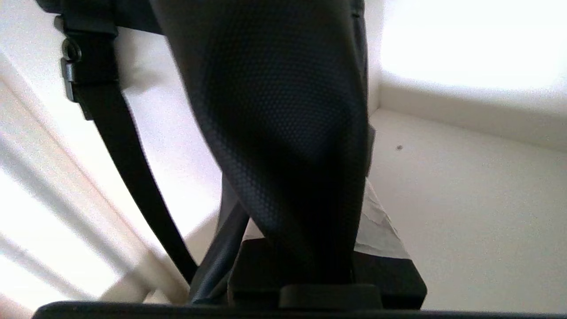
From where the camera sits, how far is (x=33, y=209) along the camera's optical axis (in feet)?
0.649

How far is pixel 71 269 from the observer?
23.1cm

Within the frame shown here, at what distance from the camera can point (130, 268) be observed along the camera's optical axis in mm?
272

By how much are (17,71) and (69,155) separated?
60 millimetres

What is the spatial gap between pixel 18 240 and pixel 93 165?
0.224 feet

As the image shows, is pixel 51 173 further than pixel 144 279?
No

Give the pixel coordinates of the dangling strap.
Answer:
(119, 146)

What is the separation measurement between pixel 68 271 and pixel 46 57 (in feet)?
0.546

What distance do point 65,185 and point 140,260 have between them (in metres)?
0.107

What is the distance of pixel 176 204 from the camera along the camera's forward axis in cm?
26.0

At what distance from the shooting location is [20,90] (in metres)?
0.170

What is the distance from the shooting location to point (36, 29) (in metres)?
0.164

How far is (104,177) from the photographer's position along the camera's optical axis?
0.224 meters

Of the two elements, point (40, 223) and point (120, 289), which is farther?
point (120, 289)

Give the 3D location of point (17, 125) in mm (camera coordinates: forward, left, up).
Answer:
(175, 164, 22)

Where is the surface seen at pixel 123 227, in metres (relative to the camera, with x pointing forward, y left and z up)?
(0.252, 0.140, -0.059)

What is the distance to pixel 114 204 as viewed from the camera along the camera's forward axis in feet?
0.780

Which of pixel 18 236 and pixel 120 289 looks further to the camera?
pixel 120 289

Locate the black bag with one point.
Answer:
(284, 133)
